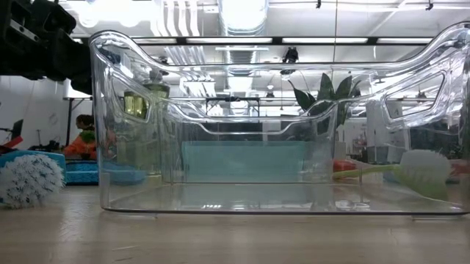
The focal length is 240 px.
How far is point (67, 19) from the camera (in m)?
0.378
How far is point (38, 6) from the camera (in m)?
0.349
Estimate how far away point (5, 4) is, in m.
0.273
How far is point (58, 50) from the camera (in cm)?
33.2
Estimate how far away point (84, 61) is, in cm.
34.4
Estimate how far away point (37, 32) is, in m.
0.337
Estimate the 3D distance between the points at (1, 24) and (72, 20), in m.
0.133
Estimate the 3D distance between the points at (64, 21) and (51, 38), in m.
0.068
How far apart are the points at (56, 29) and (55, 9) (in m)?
0.051
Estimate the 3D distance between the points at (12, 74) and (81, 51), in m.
0.117
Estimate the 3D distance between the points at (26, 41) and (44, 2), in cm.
8.8
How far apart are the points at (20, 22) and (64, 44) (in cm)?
5.0
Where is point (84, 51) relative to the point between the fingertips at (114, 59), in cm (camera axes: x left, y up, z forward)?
3.7, 0.7, -1.3
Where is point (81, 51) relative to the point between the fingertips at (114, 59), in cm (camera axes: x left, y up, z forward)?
4.1, 0.7, -1.2
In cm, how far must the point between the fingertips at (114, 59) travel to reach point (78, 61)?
4.7
